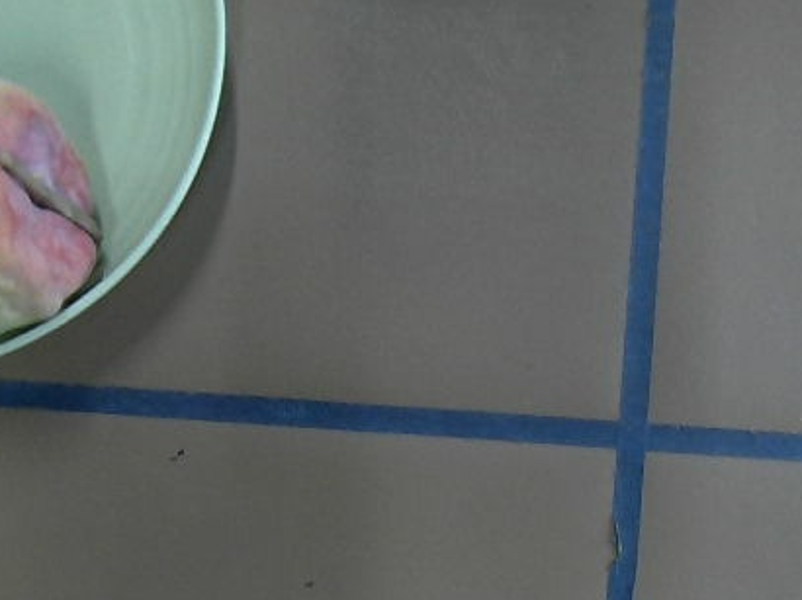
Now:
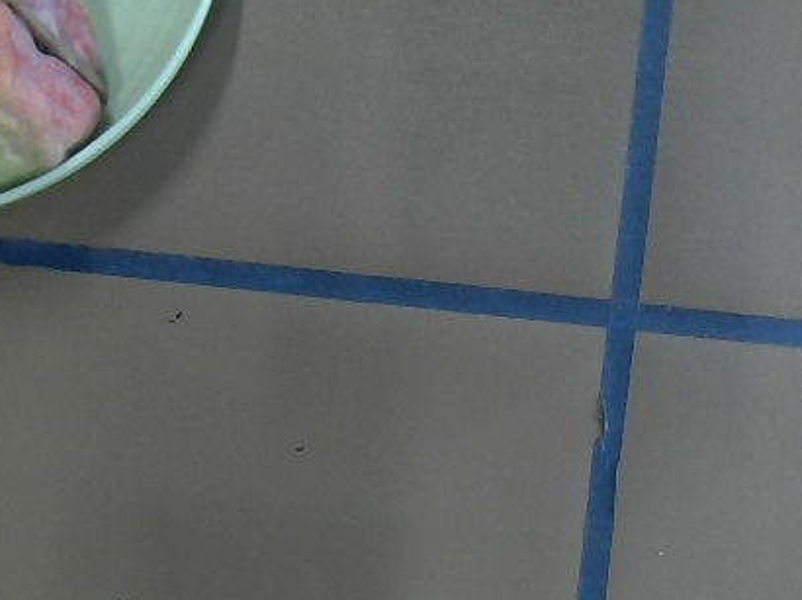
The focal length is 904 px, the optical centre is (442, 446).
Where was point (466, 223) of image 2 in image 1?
[470, 350]
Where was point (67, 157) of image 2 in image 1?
[65, 306]
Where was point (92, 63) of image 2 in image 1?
[87, 208]
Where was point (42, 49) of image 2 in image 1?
[38, 205]
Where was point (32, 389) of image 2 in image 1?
[31, 535]
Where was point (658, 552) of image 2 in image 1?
out of view
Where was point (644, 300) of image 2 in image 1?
[652, 420]
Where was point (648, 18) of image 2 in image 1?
[643, 139]
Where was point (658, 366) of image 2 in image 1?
[669, 486]
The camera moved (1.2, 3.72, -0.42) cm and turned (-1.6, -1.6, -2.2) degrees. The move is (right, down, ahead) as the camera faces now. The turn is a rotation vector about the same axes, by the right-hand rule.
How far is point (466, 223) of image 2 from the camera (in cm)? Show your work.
Match in image 1: (470, 350)
Lens distortion: small
Without the rotation = (470, 350) rotated by (1.6, 1.6, 2.2) degrees = (500, 326)
Parallax in y = 326 − 223 = 103 px
Pixels from centre = 326 − 446 = -120 px
Depth = (focal length × move down − pixels from centre × move ahead) / parallax = (904 × 3.72 − (-120) × (-0.42)) / 103 = (3362.88 − 50.4) / 103 = 3312.48 / 103 = 32.2 cm
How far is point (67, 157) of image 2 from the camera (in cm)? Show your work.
Match in image 1: (65, 306)
Lens distortion: small
Without the rotation = (65, 306) rotated by (1.6, 1.6, 2.2) degrees = (99, 268)
Parallax in y = 268 − 157 = 111 px
Pixels from centre = 268 − 446 = -178 px
Depth = (focal length × move down − pixels from centre × move ahead) / parallax = (904 × 3.72 − (-178) × (-0.42)) / 111 = (3362.88 − 74.76) / 111 = 3288.12 / 111 = 29.6 cm
